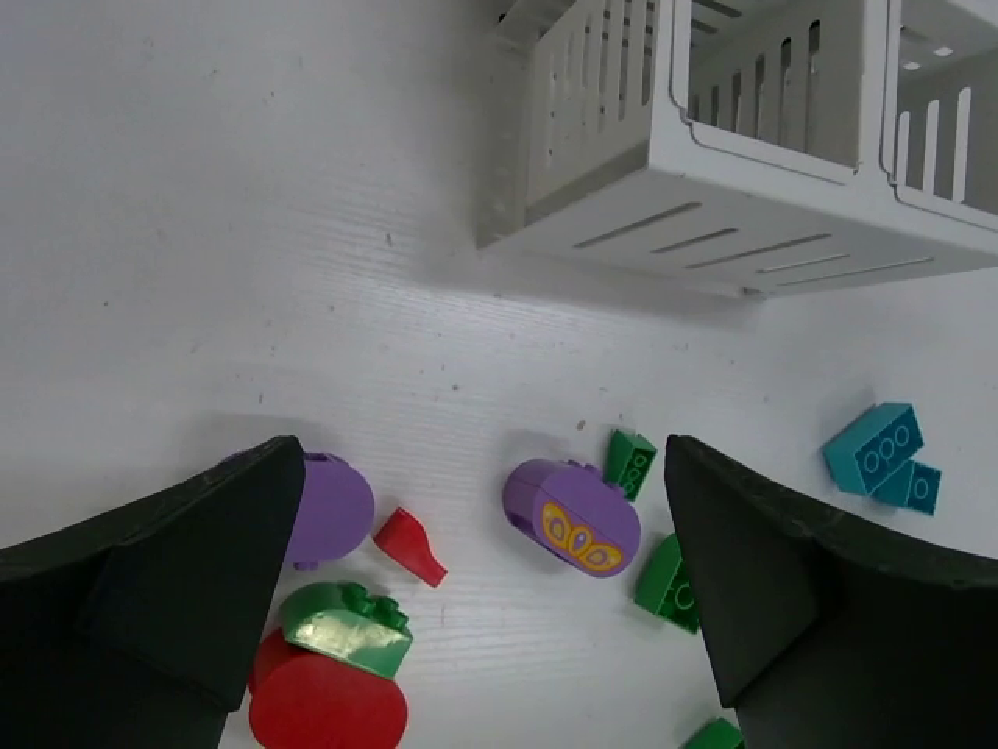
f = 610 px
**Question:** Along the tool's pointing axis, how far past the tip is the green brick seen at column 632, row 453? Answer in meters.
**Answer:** 0.084 meters.

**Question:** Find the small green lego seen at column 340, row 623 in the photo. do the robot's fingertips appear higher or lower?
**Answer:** The robot's fingertips are higher in the photo.

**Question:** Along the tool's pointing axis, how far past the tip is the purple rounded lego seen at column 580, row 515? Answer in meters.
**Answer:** 0.046 meters.

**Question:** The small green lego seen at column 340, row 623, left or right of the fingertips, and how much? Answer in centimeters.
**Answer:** Maybe 5.7 centimeters to the left.

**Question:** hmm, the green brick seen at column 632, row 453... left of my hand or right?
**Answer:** Hmm, right.

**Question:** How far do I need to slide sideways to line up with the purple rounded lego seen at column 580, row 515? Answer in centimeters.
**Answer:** 4.1 centimeters to the right.

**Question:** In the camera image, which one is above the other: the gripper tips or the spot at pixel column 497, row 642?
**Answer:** In the camera image, the gripper tips are above the spot at pixel column 497, row 642.

